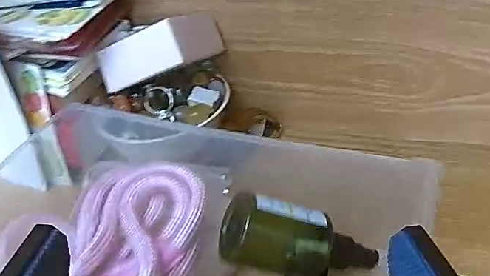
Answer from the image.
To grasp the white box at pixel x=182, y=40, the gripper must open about 0.034 m.
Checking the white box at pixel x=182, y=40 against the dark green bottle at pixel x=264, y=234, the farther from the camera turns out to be the white box.
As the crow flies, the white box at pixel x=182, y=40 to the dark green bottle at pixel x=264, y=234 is 0.155 m.
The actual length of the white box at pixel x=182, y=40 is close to 0.098 m.
